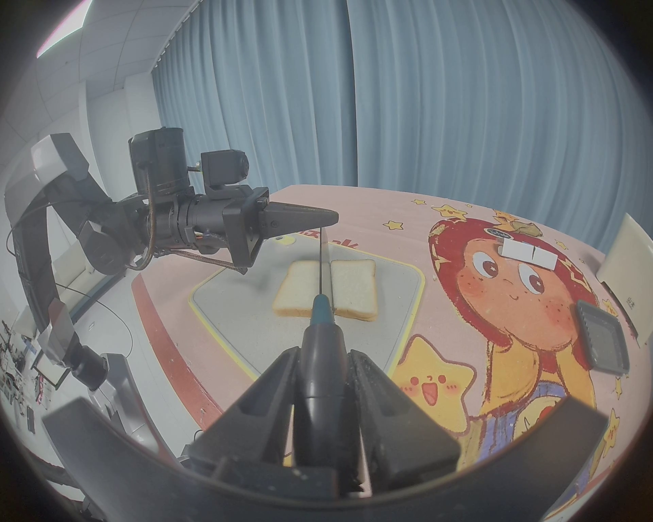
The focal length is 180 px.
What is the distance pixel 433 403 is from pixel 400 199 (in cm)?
42.5

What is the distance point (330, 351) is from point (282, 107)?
4.517 feet

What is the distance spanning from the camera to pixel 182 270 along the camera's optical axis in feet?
0.85

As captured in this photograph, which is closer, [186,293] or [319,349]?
[319,349]

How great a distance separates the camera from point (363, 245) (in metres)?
0.26

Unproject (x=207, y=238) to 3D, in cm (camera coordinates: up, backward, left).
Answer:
(2.0, -13.9, 10.6)

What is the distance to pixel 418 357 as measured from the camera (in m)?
0.12

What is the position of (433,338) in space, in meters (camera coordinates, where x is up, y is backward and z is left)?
(-0.069, -0.136, -0.096)

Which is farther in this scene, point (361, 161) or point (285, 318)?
point (361, 161)

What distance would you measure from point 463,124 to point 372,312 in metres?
0.98

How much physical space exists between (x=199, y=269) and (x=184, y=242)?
0.14 m

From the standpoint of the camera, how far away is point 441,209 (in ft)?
1.16

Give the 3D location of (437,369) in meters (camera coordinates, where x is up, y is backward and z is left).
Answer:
(-0.087, -0.114, -0.089)

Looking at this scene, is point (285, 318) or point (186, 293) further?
point (186, 293)

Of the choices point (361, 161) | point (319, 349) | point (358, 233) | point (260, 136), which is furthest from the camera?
point (260, 136)

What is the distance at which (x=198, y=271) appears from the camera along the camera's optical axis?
249mm

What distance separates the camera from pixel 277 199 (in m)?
0.50

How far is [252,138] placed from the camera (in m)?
1.16

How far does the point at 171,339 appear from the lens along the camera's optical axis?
0.494 feet

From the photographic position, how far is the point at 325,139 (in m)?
0.92

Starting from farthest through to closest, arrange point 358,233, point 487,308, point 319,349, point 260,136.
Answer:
point 260,136 > point 358,233 > point 487,308 > point 319,349

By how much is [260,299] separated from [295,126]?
121.3 cm

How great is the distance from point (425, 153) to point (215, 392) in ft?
3.58
